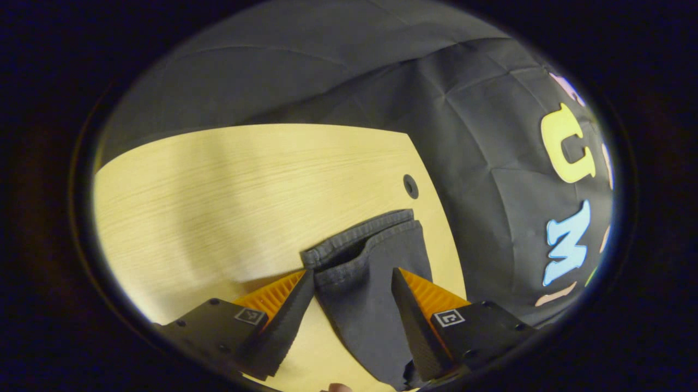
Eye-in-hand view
**What's the z-distance of the surface at (387, 267) from the camera? Report lengths in centimetres.**
21.4 cm.

**Identify whichever of the surface at (404, 155) and the surface at (471, 279) lies farther from the camera.**
The surface at (471, 279).

**i need the depth for the surface at (464, 96)
Report lengths in centimetres.**
46.7 cm.

